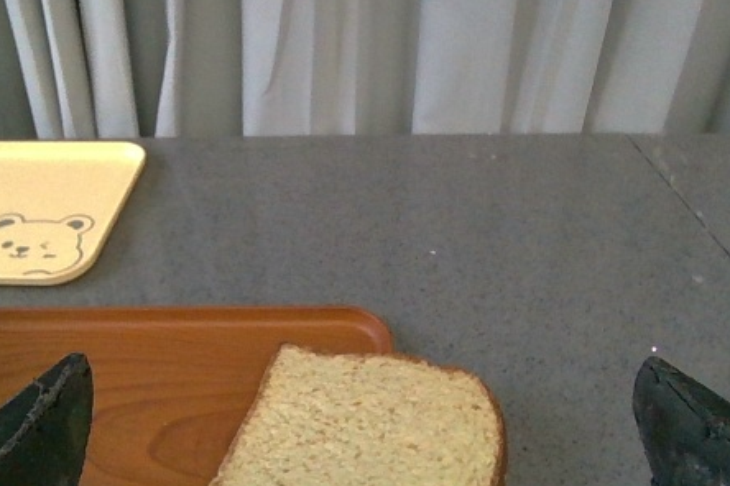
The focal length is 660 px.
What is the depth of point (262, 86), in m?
0.673
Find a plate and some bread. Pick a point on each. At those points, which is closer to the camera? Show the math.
Plate: pixel (180, 371), depth ≈ 42.9 cm
Bread: pixel (377, 450), depth ≈ 34.6 cm
Comparison: 34.6 < 42.9
Answer: bread
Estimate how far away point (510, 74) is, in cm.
66.2
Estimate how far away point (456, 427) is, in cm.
34.9
